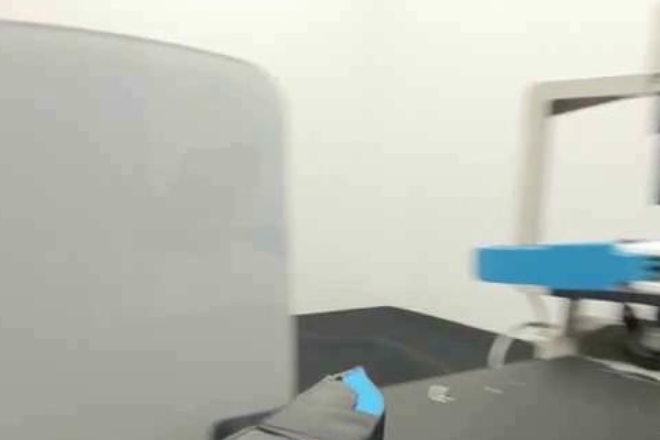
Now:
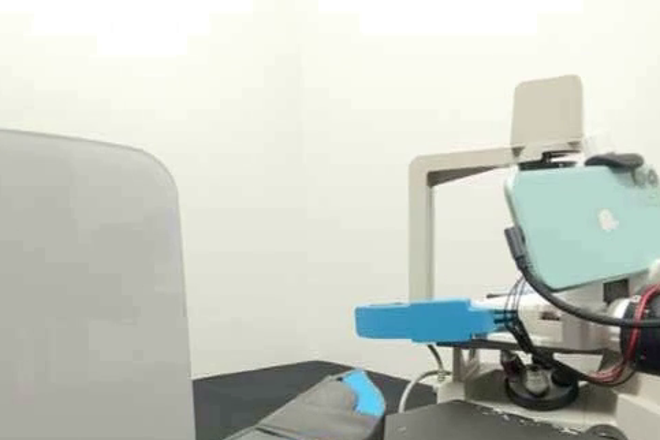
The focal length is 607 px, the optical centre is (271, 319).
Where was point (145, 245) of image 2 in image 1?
[244, 170]
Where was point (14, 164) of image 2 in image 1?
[113, 72]
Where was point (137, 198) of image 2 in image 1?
[238, 117]
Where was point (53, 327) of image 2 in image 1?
[150, 255]
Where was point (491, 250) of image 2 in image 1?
[595, 194]
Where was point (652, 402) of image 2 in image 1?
out of view
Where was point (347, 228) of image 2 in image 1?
[430, 167]
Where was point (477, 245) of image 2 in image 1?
[579, 188]
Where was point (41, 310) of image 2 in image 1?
[138, 237]
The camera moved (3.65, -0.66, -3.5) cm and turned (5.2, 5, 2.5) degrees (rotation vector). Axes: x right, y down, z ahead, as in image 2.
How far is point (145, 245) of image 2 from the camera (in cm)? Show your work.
In image 1: (244, 170)
Lens distortion: small
With the camera's turn undone = (244, 170) rotated by (-5.2, -5, -2.5) degrees = (186, 229)
Shift in x = 186 - 145 = 41 px
Pixels from centre = 186 - 271 = -85 px
Depth = (focal length * move right - pixels from centre * move ahead) / shift = (607 * 3.65 - (-85) * (-3.5)) / 41 = (2215.55 - 297.5) / 41 = 1918.05 / 41 = 46.8 cm
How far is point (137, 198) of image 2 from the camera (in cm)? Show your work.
In image 1: (238, 117)
Lens distortion: small
With the camera's turn undone = (238, 117) rotated by (-5.2, -5, -2.5) degrees = (179, 178)
Shift in x = 179 - 137 = 42 px
Pixels from centre = 179 - 271 = -92 px
Depth = (focal length * move right - pixels from centre * move ahead) / shift = (607 * 3.65 - (-92) * (-3.5)) / 42 = (2215.55 - 322) / 42 = 1893.55 / 42 = 45.1 cm
